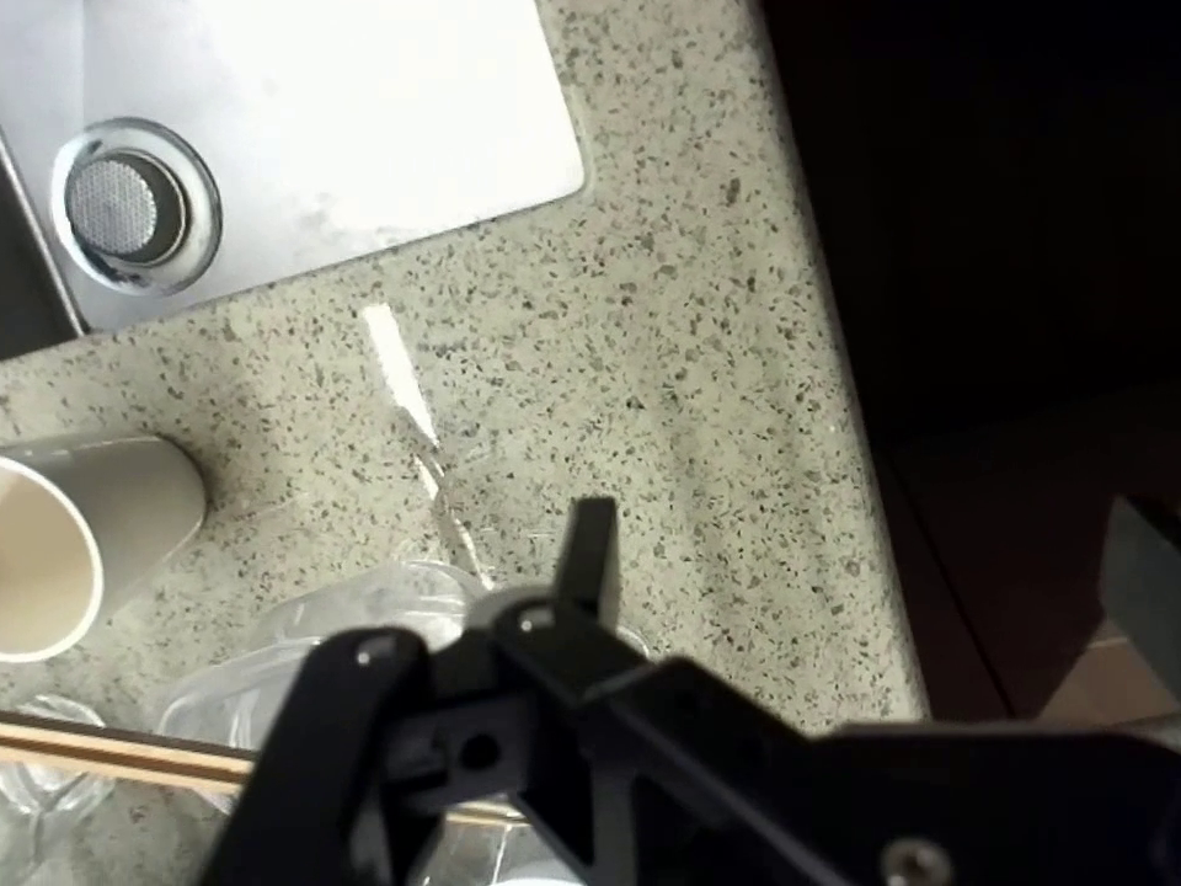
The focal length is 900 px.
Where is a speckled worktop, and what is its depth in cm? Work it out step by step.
Pixel: (694, 371)
Endpoints: (0, 364), (842, 364)
Size in the image = 842 - 0 = 842 px
Physical size ~ 40.7 cm
Distance = focal length * physical size / size in the image = 900 * 40.7 / 842 = 43.5 cm
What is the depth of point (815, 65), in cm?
115.2
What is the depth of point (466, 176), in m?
0.468
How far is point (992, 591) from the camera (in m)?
0.725
